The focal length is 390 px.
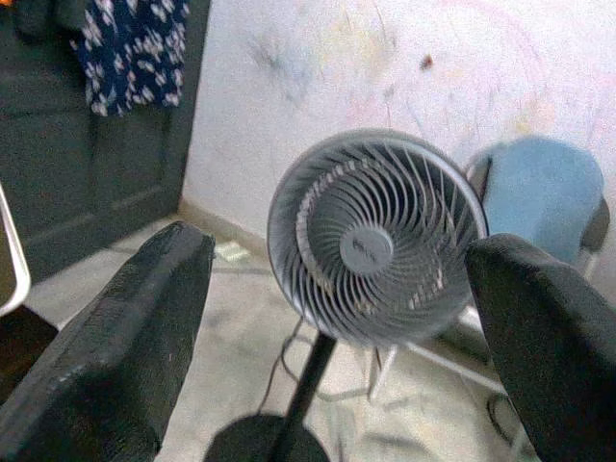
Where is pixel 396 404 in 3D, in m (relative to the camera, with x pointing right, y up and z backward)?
(0.241, -0.489, -1.068)

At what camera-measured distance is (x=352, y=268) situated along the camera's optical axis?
0.47 m

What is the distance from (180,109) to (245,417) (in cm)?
95.5

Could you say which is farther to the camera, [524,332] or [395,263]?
[395,263]

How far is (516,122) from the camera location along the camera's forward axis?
108.4cm

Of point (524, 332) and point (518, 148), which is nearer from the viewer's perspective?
point (524, 332)

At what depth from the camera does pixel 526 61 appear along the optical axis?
103.0 cm

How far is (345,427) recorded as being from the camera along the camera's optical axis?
0.97m

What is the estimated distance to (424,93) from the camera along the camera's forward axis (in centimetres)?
113.2

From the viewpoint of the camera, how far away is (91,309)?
62 mm

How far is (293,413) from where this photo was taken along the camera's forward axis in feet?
2.43

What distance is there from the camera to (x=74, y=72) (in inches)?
35.75

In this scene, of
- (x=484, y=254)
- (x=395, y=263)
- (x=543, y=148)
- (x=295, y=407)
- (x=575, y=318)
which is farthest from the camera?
(x=543, y=148)

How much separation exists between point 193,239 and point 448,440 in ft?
3.78

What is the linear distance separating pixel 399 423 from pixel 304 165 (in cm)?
84.7

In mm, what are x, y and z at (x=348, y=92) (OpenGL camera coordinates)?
(125, 408, -1195)

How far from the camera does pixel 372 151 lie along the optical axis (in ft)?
1.46

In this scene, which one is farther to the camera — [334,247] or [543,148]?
[543,148]

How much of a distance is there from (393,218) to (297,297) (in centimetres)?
16.1

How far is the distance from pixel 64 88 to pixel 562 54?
48.26 inches

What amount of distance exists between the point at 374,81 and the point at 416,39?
0.509ft

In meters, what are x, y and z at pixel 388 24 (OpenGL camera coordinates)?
(0.228, 0.571, -1.103)

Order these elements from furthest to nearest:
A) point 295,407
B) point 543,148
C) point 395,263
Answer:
point 543,148, point 295,407, point 395,263
